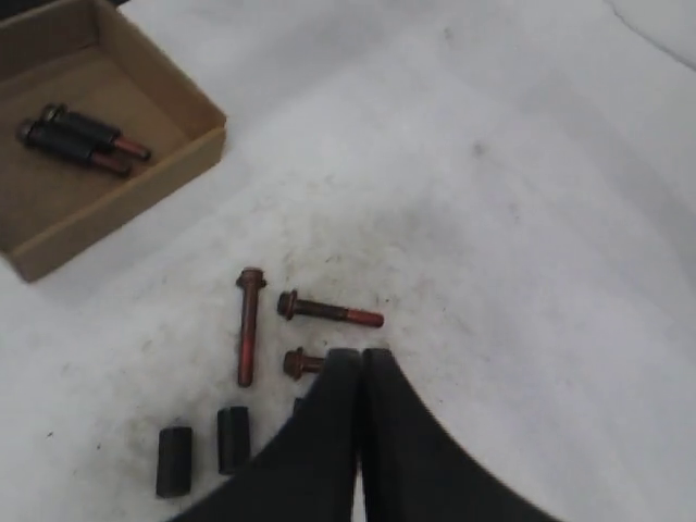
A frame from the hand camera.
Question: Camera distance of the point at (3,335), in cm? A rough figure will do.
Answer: From where the picture was taken, the point at (3,335) is about 31 centimeters away.

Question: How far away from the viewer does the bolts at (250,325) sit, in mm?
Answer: Seen from the camera, the bolts at (250,325) lies at a depth of 339 millimeters.

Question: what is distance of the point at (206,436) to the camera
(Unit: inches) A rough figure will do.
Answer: The camera is separated from the point at (206,436) by 12 inches.

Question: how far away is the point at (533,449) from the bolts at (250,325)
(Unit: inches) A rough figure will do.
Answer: The bolts at (250,325) and the point at (533,449) are 8 inches apart.

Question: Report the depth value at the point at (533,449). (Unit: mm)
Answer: Along the camera's viewing axis, the point at (533,449) is 356 millimeters out.

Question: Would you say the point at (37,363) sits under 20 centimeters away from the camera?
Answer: No

